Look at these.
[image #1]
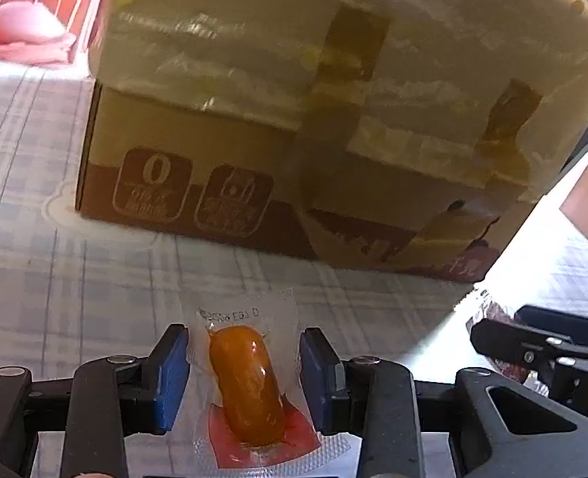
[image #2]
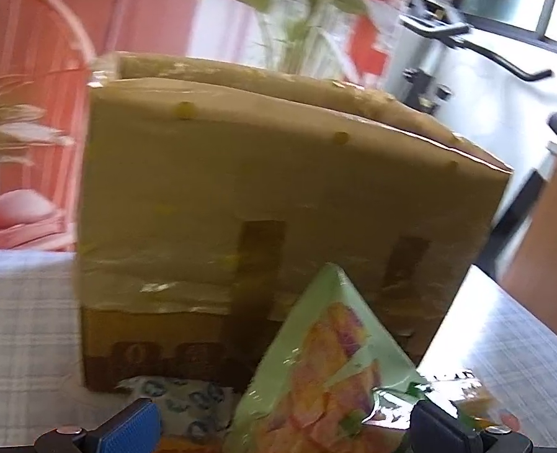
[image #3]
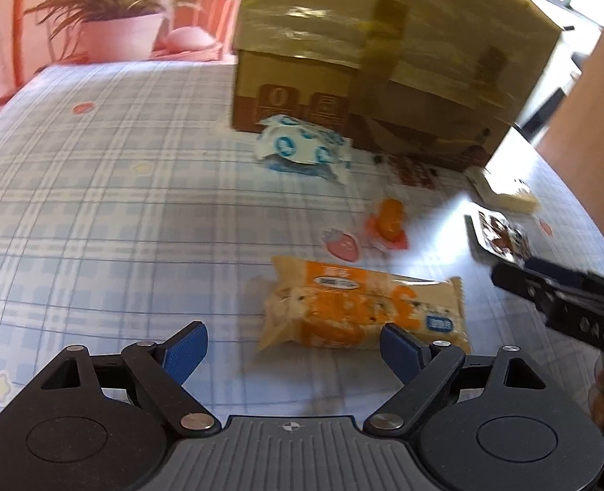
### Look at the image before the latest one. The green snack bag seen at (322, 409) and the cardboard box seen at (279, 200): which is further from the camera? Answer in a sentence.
Out of the green snack bag seen at (322, 409) and the cardboard box seen at (279, 200), the one further from the camera is the cardboard box.

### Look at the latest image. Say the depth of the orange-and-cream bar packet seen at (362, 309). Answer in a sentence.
The depth of the orange-and-cream bar packet seen at (362, 309) is 152 mm.

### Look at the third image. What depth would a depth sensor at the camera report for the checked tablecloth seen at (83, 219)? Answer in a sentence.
The distance from the camera to the checked tablecloth seen at (83, 219) is 181 mm.

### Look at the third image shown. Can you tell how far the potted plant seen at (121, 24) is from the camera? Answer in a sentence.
The camera is separated from the potted plant seen at (121, 24) by 357 mm.

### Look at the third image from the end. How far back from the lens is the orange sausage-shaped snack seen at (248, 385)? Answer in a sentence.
From the lens, the orange sausage-shaped snack seen at (248, 385) is about 134 mm away.

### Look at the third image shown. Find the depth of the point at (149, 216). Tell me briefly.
The point at (149, 216) is at a depth of 197 mm.

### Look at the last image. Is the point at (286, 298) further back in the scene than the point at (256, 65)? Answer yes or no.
no

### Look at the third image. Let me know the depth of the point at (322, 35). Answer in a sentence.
From where the picture was taken, the point at (322, 35) is about 206 mm away.

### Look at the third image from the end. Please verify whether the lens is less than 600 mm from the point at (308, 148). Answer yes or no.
yes

